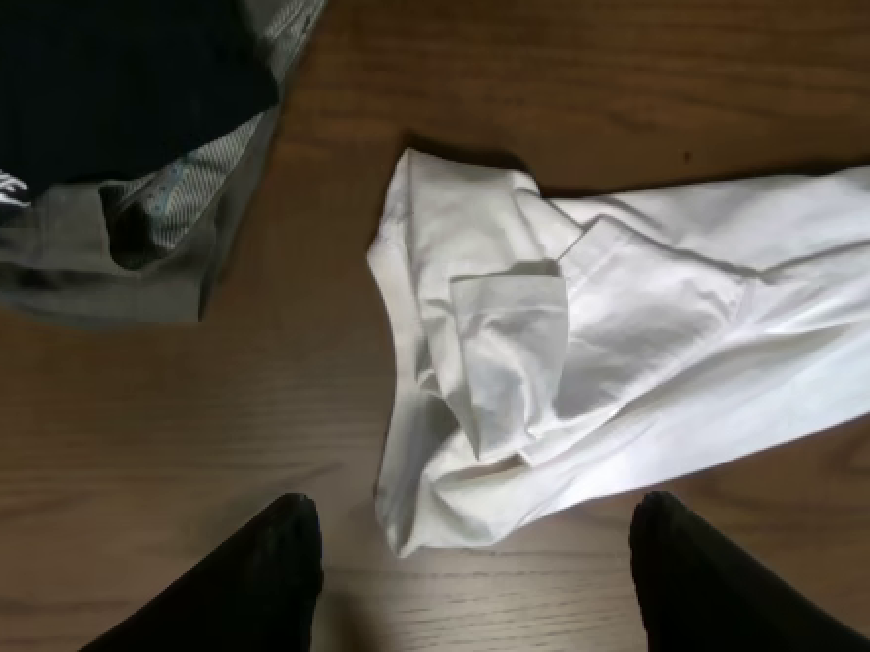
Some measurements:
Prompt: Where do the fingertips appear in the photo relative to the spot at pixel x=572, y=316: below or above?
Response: Below

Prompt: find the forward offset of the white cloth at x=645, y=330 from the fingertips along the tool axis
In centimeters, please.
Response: 24.9 centimeters

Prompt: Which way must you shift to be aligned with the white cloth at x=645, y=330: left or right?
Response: Right

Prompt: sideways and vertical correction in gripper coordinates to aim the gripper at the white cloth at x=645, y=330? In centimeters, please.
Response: Right 9.5 centimeters, down 10.4 centimeters

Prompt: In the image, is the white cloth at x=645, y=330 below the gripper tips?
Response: No

